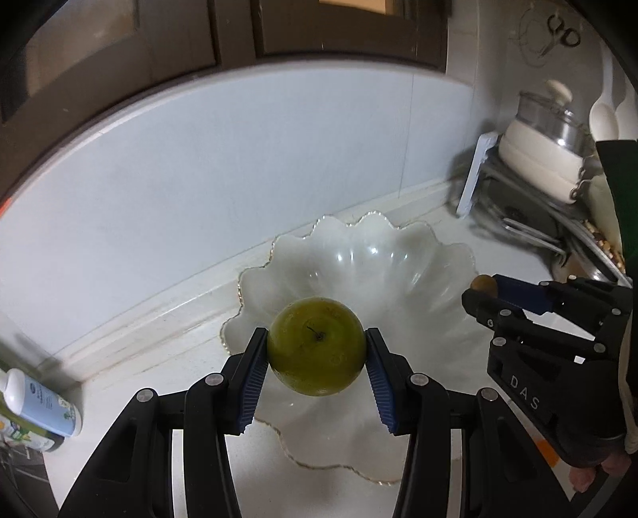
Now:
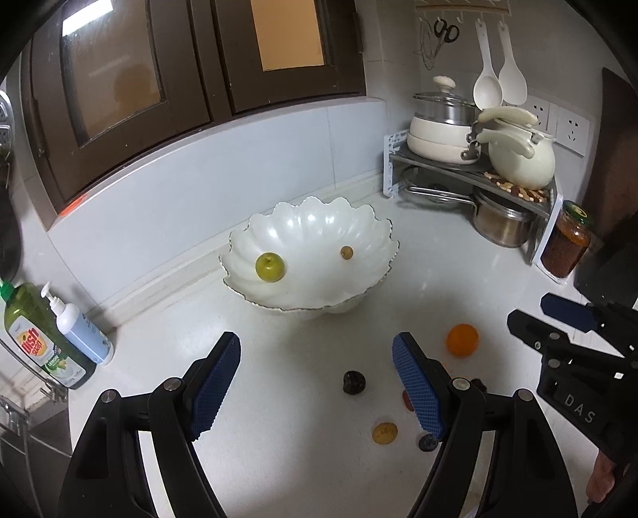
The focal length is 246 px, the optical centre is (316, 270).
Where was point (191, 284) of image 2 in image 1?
[177, 336]
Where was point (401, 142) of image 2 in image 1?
[492, 148]
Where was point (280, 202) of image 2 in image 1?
[324, 216]
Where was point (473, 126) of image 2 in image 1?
[586, 160]
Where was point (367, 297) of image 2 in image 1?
hidden
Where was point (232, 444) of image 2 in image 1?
out of view
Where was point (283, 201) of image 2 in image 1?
[329, 215]
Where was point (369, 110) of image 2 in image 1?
[452, 94]
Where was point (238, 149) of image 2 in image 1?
[263, 117]
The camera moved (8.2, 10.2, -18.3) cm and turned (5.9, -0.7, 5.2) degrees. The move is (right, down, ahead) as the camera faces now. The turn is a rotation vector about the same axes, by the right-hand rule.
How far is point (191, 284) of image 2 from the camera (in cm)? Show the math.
Same point in image 1: (177, 336)
Lens distortion: too large to triangulate
Depth ~ 44.8 cm
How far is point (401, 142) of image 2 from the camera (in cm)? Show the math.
Same point in image 1: (492, 148)
Lens distortion: too large to triangulate
Depth ~ 50.8 cm
